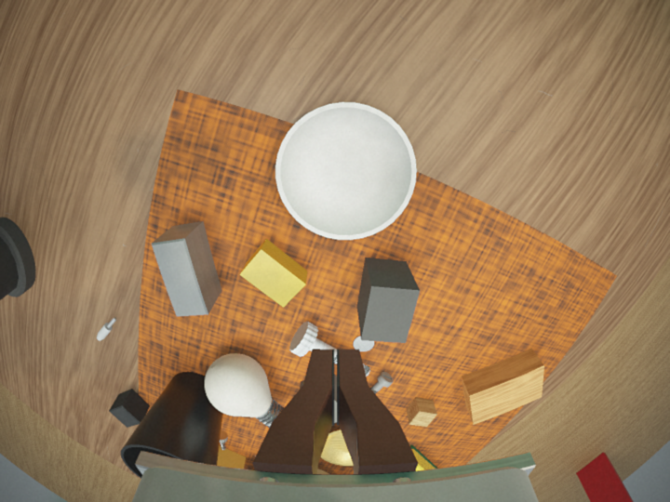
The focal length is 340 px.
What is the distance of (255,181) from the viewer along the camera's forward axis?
23.5cm

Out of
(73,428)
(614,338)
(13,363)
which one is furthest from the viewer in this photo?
(614,338)

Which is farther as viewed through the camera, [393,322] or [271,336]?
[271,336]

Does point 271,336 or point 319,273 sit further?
point 271,336

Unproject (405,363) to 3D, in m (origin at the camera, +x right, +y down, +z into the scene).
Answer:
(0.067, 0.107, 0.303)

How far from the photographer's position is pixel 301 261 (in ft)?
0.852

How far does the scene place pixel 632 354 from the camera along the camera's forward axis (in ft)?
4.213

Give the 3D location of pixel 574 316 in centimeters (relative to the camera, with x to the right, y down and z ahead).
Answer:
(25.3, 6.9, 28.9)

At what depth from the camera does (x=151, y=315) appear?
281 millimetres

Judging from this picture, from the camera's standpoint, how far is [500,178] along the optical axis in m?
0.235

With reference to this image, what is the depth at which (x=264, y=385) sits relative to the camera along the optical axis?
26.9 cm

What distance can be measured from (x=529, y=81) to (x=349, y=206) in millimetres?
172

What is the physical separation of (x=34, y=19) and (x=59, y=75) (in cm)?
7.6

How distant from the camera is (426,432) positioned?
35.0 cm

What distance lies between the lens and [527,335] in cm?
29.5

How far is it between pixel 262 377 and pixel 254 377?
1.1 cm

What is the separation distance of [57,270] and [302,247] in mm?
262

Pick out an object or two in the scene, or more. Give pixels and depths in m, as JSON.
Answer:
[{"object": "bulb", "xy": [241, 389], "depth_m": 0.250}, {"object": "coin", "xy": [363, 344], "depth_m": 0.290}, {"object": "block", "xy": [386, 300], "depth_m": 0.221}, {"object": "bowl", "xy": [345, 170], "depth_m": 0.228}, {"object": "bolt", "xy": [309, 341], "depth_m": 0.259}]
